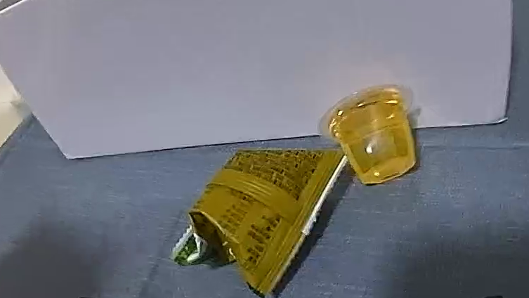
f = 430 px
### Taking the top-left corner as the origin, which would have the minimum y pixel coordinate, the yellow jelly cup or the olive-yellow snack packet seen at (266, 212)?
the yellow jelly cup

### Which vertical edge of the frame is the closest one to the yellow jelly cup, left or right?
right

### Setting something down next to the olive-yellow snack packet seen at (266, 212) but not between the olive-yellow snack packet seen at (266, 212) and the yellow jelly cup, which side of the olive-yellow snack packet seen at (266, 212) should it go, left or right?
left

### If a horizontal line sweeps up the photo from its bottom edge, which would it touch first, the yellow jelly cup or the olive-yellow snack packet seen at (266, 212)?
the olive-yellow snack packet

